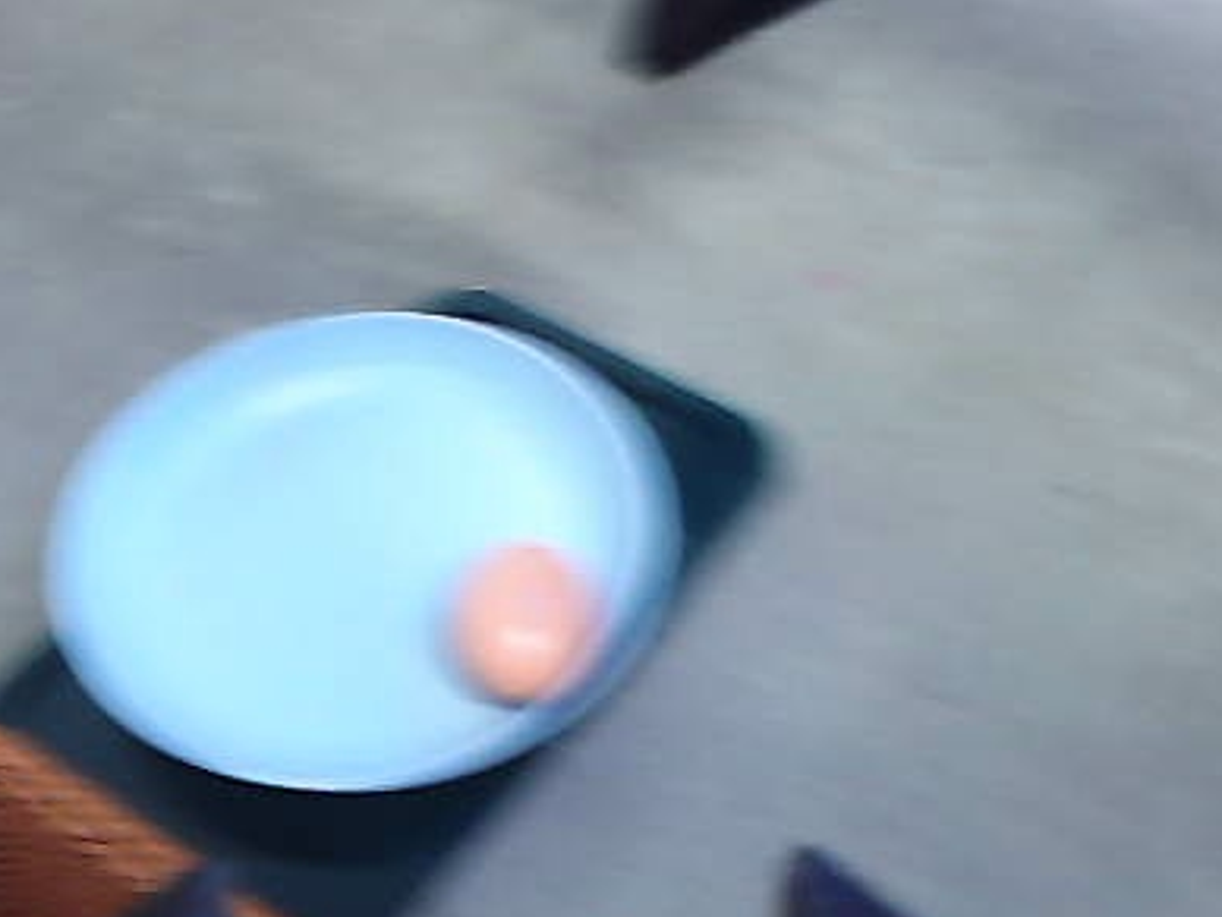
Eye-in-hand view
Q1. Hey, how wide's the egg? A rough figure will do. Say it as you would aloud.
A1. five centimetres

Q2. Which of the plate and the black tray is at the front, depth-wise?
A2. the black tray

Q3. I'd like to know the distance between the plate @ (272, 524) and the black tray @ (335, 861). A rough figure will do. Say it as you would aloud.
A3. fourteen centimetres

